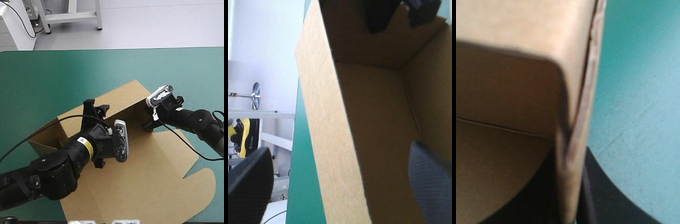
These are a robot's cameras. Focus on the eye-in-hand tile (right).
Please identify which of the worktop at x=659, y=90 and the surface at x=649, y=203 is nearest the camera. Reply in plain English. the surface at x=649, y=203
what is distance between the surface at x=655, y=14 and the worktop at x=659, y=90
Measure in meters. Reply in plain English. Straight line: 0.13m.
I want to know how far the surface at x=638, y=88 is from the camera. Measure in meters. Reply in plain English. I'd say 0.28m.
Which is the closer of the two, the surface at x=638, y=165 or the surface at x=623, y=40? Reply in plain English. Should be the surface at x=638, y=165.
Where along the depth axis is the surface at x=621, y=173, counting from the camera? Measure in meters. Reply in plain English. It's roughly 0.24m from the lens.
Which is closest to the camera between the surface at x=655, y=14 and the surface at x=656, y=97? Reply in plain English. The surface at x=656, y=97 is in front.
